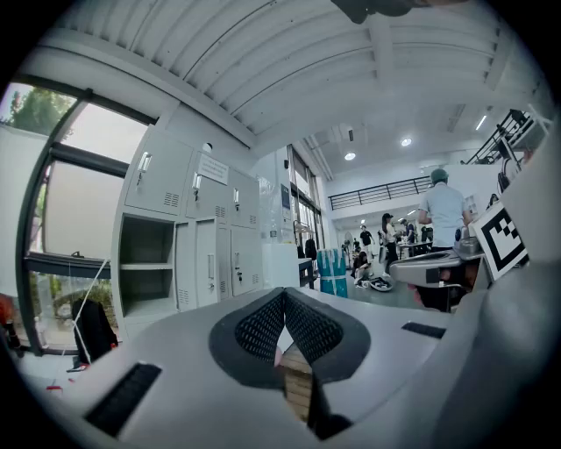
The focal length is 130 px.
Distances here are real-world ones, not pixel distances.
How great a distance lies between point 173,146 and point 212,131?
1.027m

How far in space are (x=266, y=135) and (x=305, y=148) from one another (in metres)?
3.605

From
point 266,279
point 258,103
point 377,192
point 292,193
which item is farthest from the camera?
point 377,192

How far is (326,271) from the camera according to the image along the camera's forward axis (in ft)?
5.816

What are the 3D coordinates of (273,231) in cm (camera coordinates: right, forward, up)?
(-7.6, 120.7, -7.5)

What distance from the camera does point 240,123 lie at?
151.7cm

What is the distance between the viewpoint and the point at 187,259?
549 mm

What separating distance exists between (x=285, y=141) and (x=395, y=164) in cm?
649.6

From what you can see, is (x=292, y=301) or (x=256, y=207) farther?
(x=256, y=207)

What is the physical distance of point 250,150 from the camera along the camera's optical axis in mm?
1825

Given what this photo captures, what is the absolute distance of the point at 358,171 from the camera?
19.079 ft

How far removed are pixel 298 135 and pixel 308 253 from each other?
252.3 cm

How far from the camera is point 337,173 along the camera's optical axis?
256.69 inches

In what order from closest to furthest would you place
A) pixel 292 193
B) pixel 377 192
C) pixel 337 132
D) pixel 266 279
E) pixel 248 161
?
pixel 266 279
pixel 248 161
pixel 292 193
pixel 337 132
pixel 377 192

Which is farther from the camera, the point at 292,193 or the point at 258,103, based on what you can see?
the point at 292,193

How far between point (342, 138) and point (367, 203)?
119.51 inches

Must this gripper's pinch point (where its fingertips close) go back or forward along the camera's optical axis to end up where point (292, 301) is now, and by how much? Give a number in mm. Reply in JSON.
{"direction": "back", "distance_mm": 24}

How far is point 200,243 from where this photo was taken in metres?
0.498

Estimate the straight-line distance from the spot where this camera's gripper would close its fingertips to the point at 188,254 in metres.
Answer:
0.558

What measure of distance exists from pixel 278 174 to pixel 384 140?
516.2 centimetres

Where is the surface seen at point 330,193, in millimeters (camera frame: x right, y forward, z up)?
(2428, 6291, 1520)

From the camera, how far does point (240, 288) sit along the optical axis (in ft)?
2.573

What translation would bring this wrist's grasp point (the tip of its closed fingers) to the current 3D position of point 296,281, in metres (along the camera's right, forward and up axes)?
(0.151, 1.190, -0.550)

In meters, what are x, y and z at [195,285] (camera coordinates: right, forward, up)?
(-0.351, 0.461, -0.254)

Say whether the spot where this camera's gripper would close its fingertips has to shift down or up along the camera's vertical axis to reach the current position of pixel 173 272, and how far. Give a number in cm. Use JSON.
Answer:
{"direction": "down", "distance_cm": 16.6}

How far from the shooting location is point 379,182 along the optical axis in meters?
5.193

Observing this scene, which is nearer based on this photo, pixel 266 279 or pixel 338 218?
pixel 266 279
